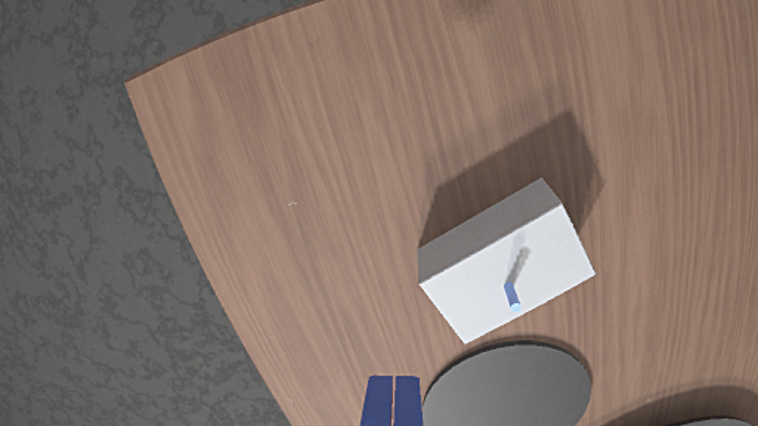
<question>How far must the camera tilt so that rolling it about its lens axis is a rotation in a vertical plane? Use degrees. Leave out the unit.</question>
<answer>66</answer>
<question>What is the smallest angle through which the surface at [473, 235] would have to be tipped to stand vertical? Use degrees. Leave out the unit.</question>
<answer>0</answer>
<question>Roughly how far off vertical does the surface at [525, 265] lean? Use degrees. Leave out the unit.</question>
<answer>90</answer>
